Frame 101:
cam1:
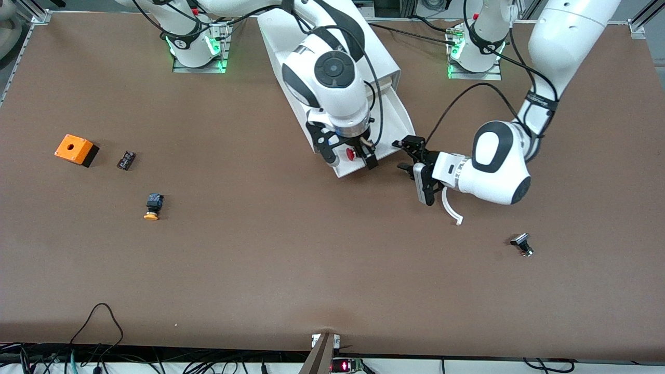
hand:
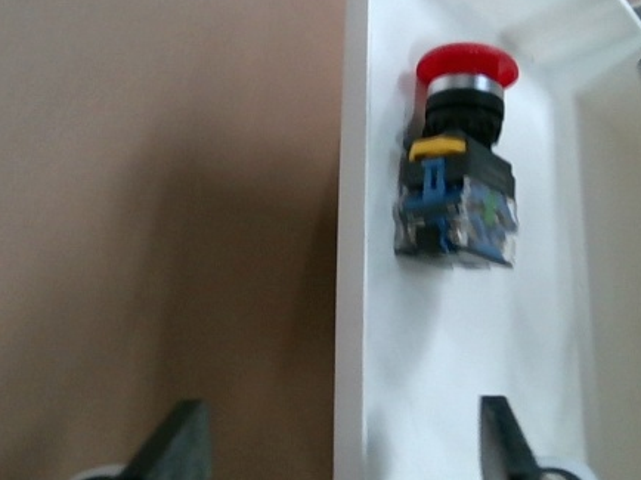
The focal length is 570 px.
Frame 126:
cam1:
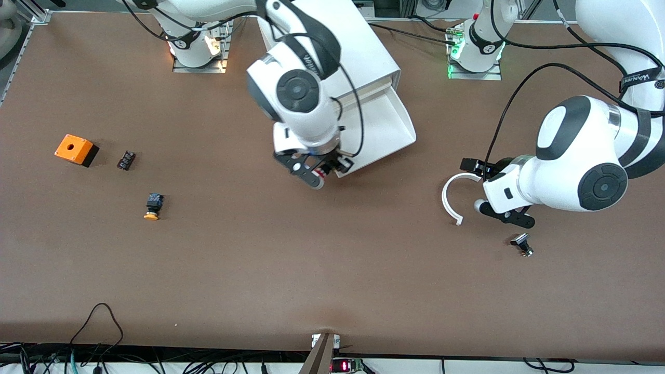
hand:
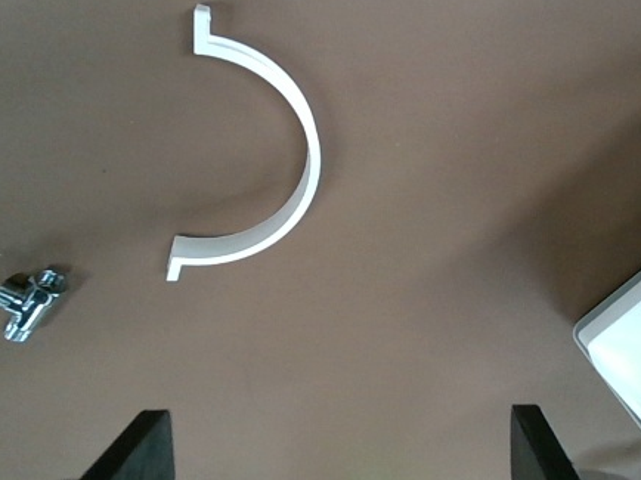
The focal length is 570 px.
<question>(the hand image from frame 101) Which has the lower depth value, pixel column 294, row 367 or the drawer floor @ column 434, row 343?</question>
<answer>The drawer floor @ column 434, row 343.</answer>
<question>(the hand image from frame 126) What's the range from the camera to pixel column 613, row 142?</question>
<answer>42.9 cm.</answer>
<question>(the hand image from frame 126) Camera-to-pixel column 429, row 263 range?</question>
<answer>47.3 cm.</answer>
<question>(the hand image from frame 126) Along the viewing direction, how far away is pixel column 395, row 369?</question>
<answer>53.3 cm.</answer>
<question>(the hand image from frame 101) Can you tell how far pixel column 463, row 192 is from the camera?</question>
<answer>16.3 cm.</answer>
